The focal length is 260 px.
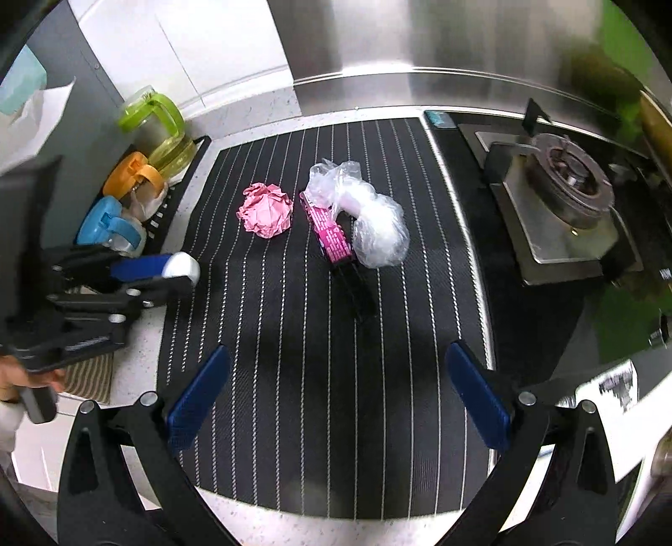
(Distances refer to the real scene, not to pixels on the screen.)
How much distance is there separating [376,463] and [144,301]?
194 millimetres

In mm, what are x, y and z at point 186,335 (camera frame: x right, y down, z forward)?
(-146, 62, 218)

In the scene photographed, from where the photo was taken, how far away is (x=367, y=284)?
0.681 feet

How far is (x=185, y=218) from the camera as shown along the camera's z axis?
0.29 meters

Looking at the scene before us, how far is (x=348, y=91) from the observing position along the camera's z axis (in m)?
0.30

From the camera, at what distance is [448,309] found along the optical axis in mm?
186

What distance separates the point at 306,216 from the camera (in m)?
0.25

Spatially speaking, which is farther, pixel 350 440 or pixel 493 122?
pixel 493 122

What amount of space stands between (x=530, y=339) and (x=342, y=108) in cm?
37.4

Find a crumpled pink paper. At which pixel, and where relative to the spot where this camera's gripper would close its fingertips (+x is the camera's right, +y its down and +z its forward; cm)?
[266,210], offset (-6.3, -9.1, 8.9)

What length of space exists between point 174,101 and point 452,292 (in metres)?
0.48

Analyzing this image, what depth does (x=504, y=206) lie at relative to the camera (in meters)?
0.20

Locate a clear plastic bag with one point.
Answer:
[370,223]

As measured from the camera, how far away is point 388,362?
0.586 ft

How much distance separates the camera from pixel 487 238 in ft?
0.66

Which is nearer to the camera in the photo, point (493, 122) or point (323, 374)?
point (323, 374)

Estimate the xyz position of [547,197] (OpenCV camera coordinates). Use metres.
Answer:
(0.213, -0.075, 0.187)

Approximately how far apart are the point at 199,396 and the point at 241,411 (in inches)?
4.95

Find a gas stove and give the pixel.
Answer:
(563, 198)

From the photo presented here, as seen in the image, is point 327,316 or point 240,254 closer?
point 327,316
